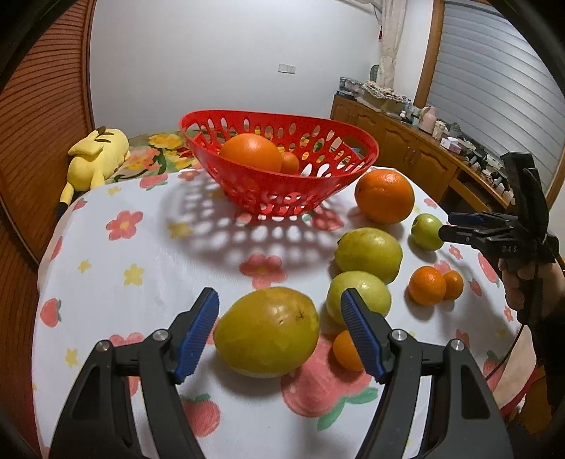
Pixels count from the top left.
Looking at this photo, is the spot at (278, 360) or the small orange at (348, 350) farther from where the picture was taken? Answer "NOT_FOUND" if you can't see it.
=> small orange at (348, 350)
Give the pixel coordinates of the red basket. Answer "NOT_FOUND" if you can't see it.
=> (226, 178)
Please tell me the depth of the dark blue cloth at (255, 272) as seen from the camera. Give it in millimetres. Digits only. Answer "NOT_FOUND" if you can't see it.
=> NOT_FOUND
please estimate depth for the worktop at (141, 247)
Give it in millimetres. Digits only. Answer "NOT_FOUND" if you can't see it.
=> 201
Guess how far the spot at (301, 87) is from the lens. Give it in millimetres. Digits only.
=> 1818
